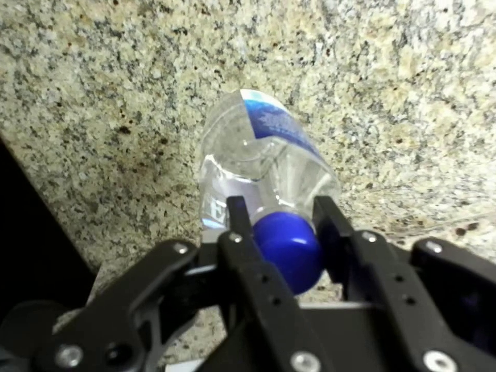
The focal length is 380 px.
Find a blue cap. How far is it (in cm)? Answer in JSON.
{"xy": [284, 234], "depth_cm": 14.4}
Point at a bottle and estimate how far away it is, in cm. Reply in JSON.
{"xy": [263, 164], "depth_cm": 18.2}
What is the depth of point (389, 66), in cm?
35.7
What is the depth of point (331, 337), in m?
0.09
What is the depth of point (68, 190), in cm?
43.1
